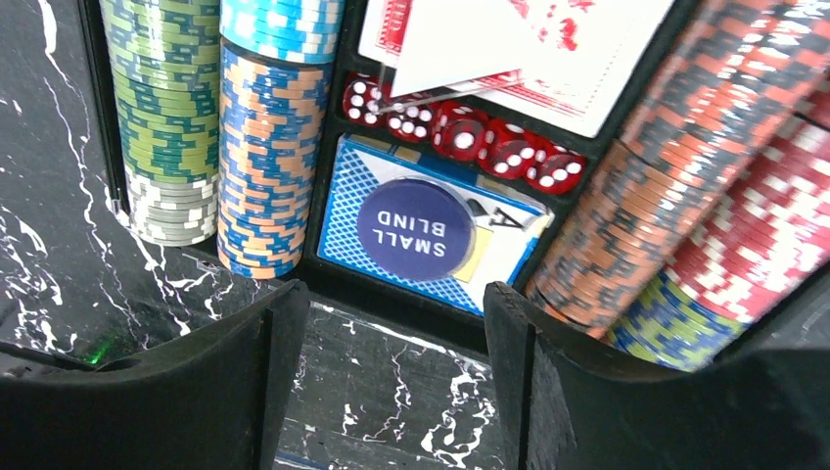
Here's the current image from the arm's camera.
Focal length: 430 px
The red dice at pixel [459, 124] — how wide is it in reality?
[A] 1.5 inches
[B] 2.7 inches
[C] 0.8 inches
C
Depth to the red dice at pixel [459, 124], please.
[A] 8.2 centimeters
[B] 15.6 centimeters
B
